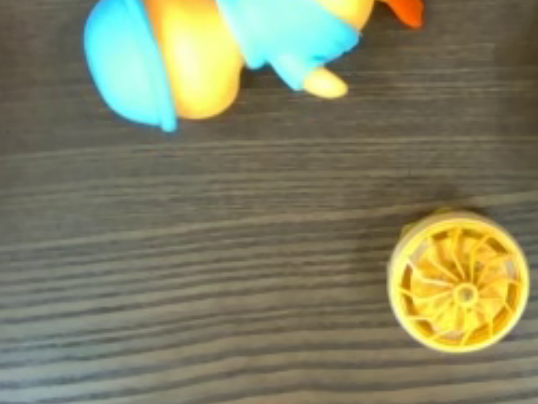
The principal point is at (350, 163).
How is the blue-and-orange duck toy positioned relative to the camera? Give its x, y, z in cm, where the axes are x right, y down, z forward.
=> (-5.8, -4.1, 22.6)
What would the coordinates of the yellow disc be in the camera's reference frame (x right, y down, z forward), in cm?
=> (3.9, 3.8, 25.1)
